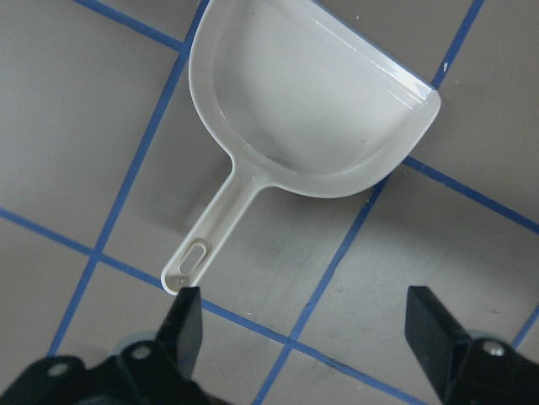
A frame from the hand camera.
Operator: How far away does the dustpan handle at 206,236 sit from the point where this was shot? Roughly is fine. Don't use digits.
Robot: Three hundred fifty millimetres.
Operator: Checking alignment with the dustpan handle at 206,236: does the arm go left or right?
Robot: Left.
